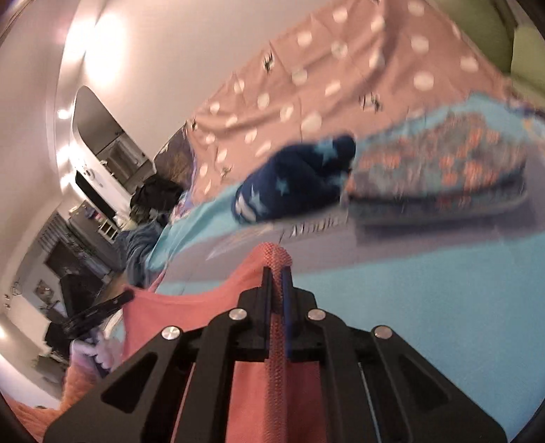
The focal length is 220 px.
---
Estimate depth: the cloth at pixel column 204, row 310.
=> 7.9 in
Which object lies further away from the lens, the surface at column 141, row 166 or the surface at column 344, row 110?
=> the surface at column 141, row 166
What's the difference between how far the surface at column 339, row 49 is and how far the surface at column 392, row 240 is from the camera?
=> 15.6 in
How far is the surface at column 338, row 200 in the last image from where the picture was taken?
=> 12.6 in
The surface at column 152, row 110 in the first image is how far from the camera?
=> 51.2 in
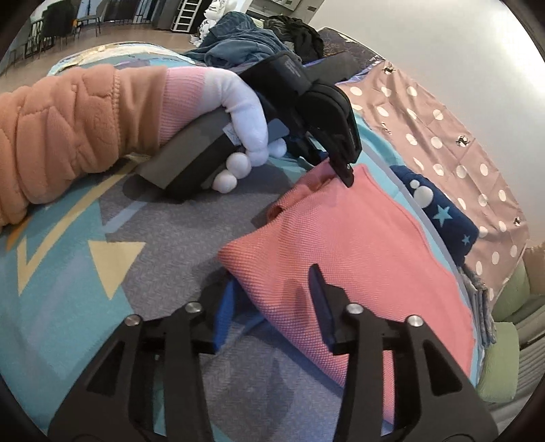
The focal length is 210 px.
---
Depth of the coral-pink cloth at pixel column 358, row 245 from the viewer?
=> 6.8 in
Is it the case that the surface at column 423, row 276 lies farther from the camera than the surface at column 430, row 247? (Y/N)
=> N
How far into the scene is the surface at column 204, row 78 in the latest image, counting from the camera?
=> 4.1 in
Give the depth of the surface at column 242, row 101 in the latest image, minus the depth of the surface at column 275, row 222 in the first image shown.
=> -10.3 in
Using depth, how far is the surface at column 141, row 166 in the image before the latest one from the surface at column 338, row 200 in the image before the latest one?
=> 156.9 in
